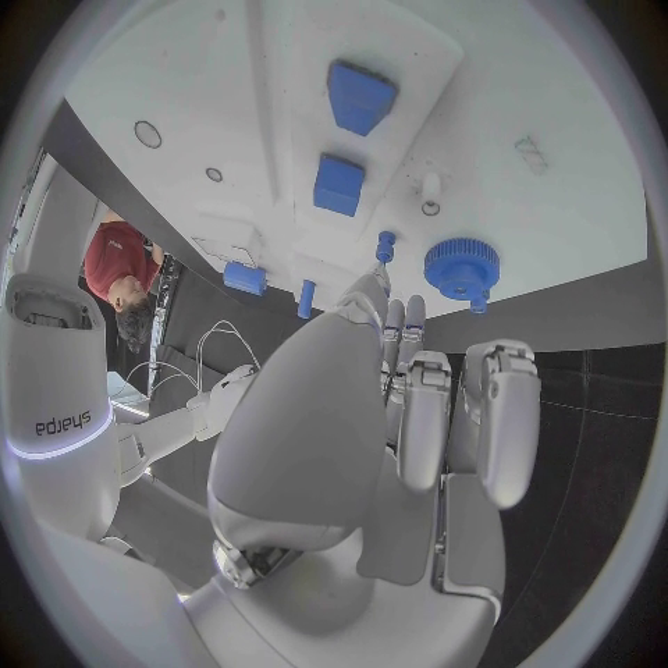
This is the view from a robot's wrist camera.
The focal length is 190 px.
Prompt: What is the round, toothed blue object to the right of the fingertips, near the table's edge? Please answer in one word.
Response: Gear

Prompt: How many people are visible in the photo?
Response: One person

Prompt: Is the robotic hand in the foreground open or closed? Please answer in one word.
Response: Open

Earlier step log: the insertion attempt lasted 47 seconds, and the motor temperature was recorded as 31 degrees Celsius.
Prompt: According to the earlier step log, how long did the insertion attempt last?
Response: The insertion attempt lasted 47 seconds.

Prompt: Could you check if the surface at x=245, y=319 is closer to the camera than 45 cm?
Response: No.

